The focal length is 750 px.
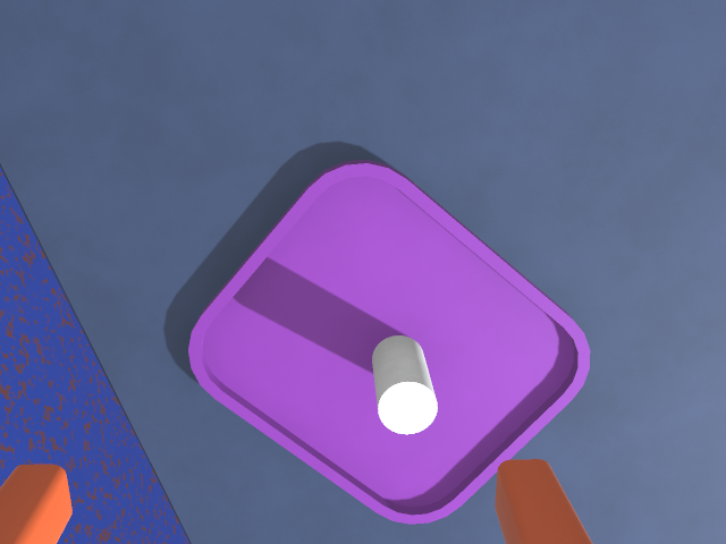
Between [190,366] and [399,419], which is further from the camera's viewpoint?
[190,366]

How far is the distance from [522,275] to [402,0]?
0.594ft

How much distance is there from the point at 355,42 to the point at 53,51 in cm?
17.3

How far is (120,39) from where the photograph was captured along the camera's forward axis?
0.423 metres

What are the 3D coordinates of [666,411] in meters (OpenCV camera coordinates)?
(0.207, 0.096, 0.517)

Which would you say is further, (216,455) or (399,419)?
(216,455)

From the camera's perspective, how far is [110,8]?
1.369 feet

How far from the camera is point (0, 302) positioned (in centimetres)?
99.8

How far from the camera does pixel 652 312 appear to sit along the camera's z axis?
49.3 cm

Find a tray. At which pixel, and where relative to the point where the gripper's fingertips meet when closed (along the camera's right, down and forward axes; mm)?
(365, 292), offset (15, -22, 358)

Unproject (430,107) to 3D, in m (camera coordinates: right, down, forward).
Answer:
(0.040, -0.097, 0.443)

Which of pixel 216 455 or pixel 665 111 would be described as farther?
pixel 216 455

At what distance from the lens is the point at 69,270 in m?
0.466

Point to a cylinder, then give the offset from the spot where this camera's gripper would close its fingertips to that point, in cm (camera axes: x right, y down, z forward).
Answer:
(403, 385), offset (3.6, 3.0, 30.8)

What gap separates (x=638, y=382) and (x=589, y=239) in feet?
0.360

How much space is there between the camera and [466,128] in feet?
1.470

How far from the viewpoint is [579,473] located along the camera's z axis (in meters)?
0.531

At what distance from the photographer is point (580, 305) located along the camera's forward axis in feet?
1.604

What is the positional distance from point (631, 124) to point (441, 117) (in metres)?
0.114
